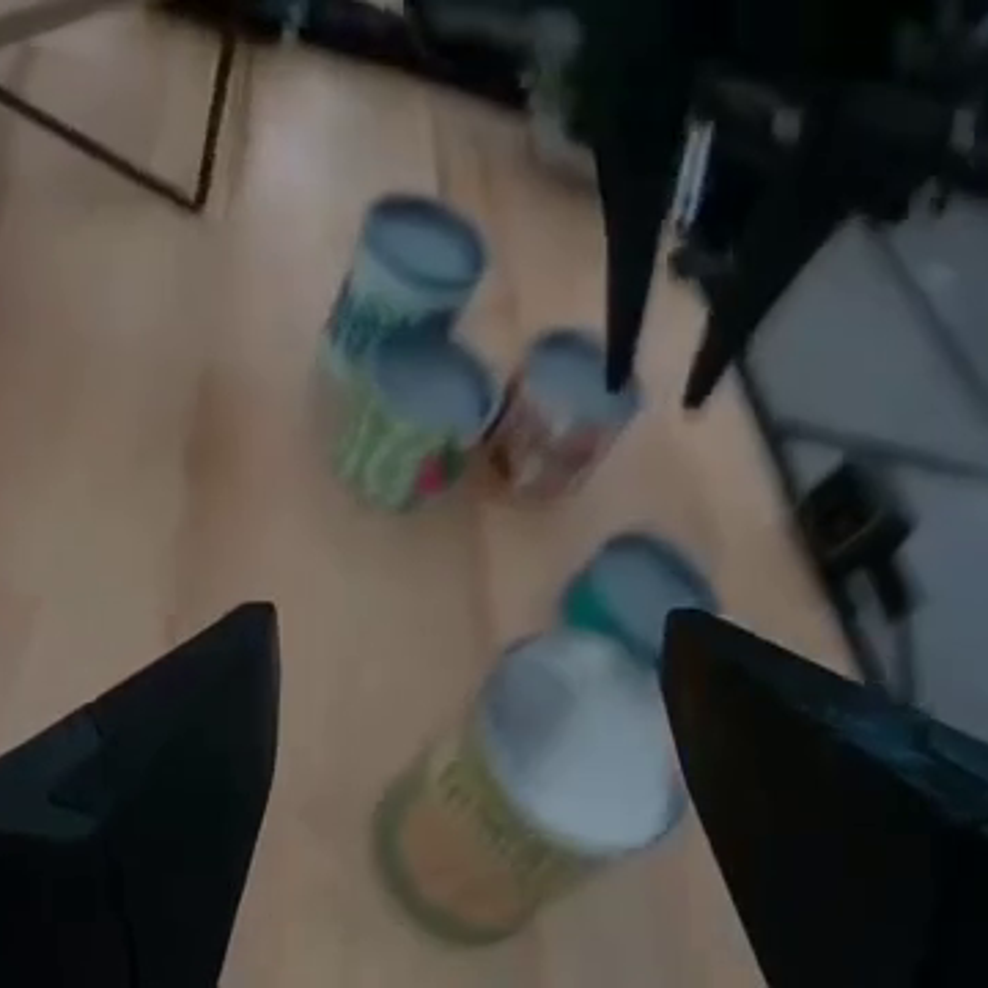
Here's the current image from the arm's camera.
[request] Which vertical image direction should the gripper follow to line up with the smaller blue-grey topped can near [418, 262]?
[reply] up
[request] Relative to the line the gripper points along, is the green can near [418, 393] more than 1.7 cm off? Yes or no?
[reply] yes
